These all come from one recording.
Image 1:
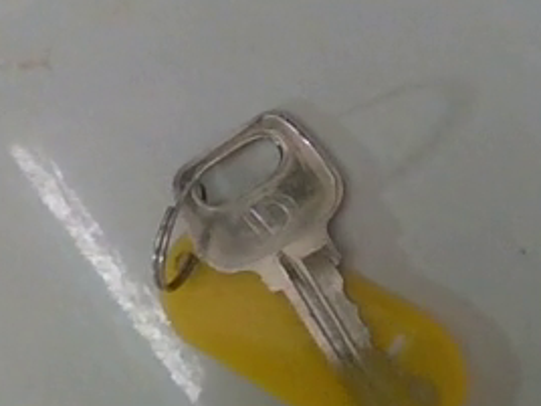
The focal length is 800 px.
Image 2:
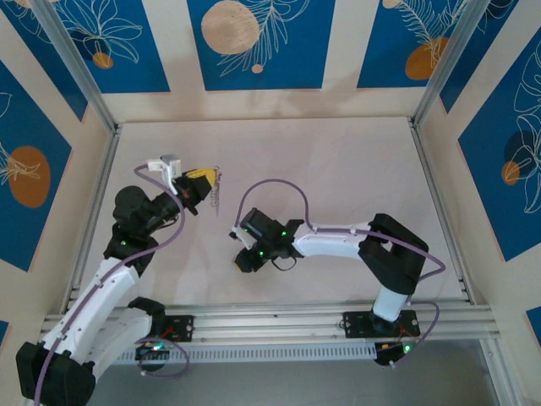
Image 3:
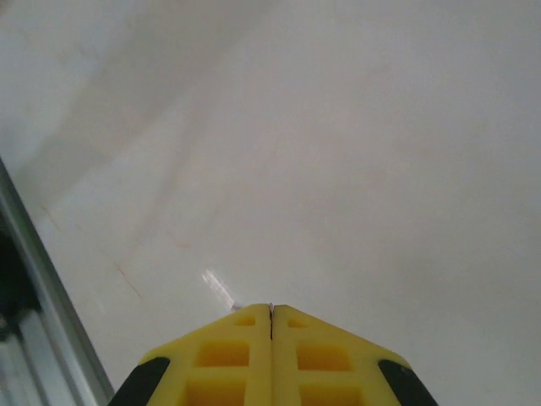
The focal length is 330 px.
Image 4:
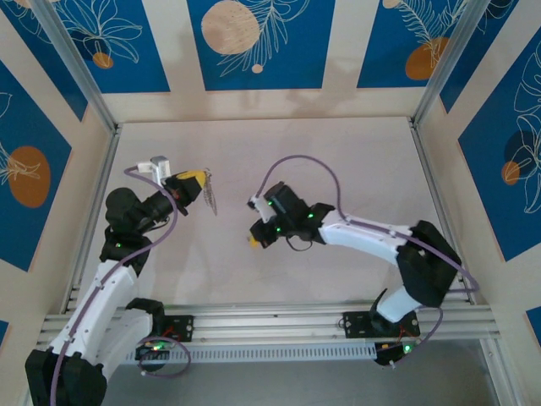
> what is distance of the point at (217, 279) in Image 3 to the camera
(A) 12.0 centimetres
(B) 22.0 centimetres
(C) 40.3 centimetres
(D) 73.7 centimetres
B
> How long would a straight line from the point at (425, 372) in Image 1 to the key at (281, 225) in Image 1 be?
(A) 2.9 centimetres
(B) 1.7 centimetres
A
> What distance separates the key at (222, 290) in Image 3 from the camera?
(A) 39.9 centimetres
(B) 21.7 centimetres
B
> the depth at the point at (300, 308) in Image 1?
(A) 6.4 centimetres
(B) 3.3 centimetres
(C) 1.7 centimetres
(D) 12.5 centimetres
D
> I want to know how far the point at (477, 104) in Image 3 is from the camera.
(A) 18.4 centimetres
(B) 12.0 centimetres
A
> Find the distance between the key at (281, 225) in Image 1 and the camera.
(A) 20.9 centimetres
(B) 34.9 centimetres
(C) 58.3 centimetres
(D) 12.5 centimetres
D
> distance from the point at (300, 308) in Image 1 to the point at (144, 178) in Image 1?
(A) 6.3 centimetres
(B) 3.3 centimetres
B
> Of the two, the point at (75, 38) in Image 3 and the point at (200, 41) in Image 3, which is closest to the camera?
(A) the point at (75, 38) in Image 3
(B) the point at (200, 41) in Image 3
B
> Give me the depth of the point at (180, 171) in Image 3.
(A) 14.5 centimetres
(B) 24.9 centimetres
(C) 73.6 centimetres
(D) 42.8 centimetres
B
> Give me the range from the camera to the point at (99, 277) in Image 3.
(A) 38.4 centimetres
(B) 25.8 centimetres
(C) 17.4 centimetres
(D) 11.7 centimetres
B
